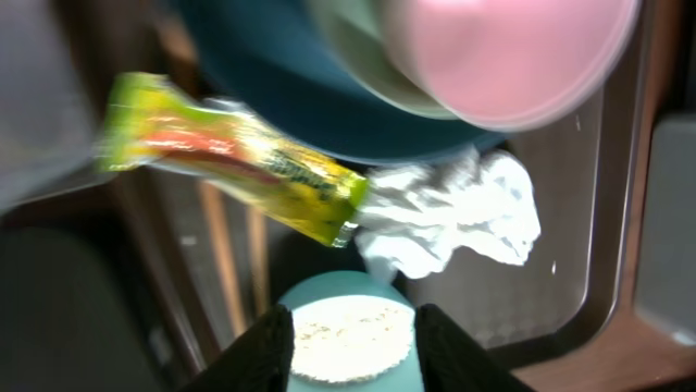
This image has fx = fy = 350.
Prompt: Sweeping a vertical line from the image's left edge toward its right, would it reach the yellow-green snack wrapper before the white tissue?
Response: yes

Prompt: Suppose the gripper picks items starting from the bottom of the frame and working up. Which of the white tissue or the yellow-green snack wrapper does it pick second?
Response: the yellow-green snack wrapper

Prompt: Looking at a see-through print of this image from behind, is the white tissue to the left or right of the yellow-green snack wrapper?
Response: left

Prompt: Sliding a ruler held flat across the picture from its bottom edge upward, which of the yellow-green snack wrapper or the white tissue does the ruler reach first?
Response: the white tissue

